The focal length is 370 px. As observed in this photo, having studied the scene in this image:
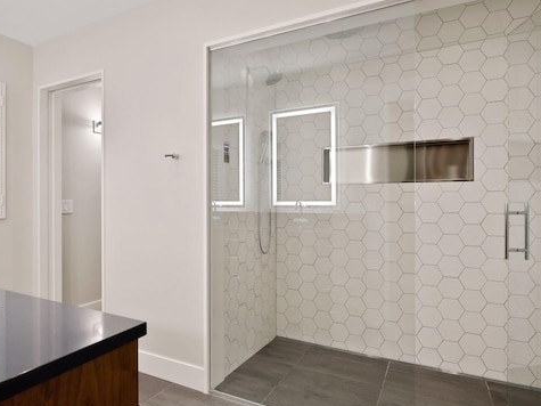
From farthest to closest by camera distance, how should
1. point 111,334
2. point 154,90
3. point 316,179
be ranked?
point 154,90
point 316,179
point 111,334

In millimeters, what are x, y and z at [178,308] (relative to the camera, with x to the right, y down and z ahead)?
(-604, 686, 2361)

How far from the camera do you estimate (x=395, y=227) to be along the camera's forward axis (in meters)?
2.06

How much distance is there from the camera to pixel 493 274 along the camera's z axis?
2.56 meters

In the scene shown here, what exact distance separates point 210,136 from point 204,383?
153cm

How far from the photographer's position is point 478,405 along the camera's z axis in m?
2.21

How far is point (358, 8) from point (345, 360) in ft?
6.52

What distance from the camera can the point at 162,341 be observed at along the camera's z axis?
241 centimetres

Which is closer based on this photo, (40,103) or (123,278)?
(123,278)

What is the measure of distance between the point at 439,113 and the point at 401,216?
101cm

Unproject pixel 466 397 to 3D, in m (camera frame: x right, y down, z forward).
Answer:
(1.16, 1.16, 2.29)

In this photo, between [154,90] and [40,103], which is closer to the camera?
[154,90]

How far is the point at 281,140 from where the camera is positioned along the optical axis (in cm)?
217

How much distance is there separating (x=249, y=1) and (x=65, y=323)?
1999mm

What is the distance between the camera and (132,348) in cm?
83

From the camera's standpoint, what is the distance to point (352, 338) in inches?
90.3

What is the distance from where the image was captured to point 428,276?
106 inches

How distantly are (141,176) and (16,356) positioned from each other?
1978 millimetres

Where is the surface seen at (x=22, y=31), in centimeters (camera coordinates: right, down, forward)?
(-198, -136, 280)

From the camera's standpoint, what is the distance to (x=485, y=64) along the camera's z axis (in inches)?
99.6

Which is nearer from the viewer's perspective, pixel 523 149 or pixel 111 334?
pixel 111 334

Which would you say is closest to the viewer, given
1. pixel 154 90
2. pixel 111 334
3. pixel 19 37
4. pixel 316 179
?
pixel 111 334

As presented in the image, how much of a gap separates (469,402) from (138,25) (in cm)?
318
